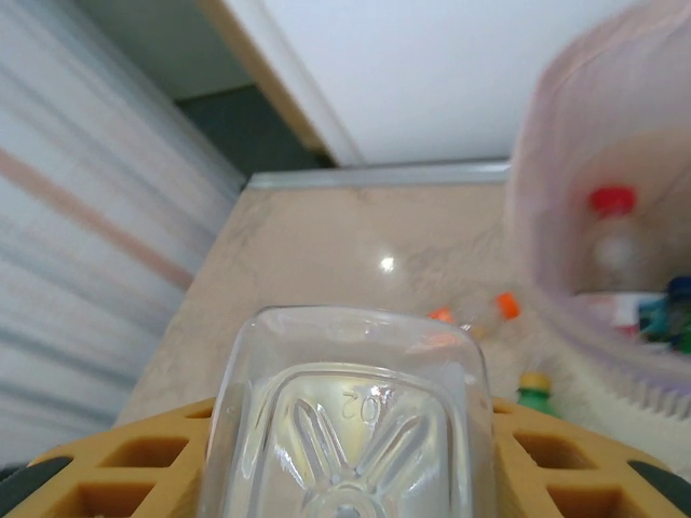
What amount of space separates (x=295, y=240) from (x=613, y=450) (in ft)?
2.36

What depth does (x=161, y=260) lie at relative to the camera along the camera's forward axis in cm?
86.7

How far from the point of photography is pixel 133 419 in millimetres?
728

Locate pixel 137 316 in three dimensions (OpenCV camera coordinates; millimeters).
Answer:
(-406, 119, 836)

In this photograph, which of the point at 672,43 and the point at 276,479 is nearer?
the point at 276,479

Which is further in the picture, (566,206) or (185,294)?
(185,294)

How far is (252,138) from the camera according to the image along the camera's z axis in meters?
2.71

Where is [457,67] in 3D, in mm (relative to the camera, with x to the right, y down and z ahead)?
(162, -268, 599)

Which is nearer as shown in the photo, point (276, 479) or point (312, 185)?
point (276, 479)

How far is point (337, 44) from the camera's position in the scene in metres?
0.64

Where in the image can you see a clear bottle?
(348, 356)

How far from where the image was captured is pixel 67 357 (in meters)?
0.74

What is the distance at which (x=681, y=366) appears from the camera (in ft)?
0.52

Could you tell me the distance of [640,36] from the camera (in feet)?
0.91

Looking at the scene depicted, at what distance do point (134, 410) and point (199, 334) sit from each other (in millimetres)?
170

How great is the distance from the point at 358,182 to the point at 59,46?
0.54 metres

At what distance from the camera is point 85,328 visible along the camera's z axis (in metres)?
0.76

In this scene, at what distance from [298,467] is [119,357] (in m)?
0.88
